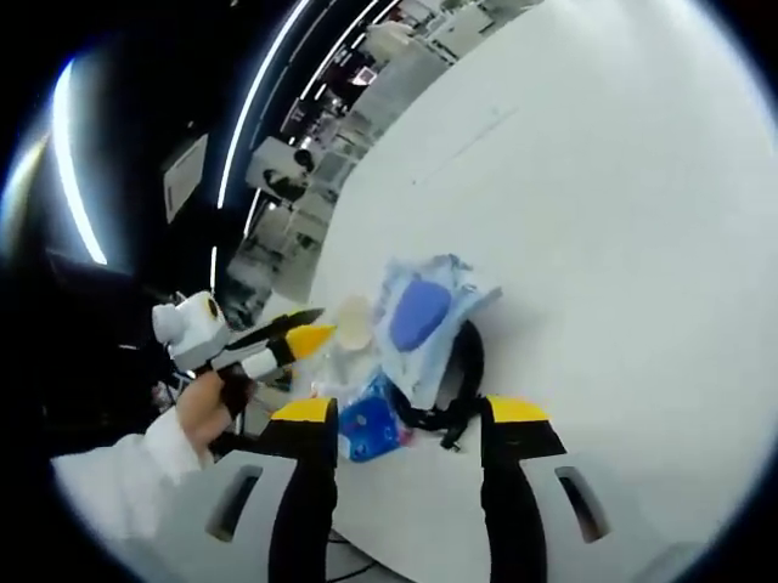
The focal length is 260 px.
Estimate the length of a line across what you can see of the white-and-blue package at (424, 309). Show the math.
Real span ≈ 13.3 cm
Opposite edges: (386, 373), (458, 256)
Apparent span = √((458 - 386)² + (373 - 256)²) = 137 px
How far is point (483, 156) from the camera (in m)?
0.314
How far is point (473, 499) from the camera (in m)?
0.146
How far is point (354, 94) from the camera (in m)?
2.000
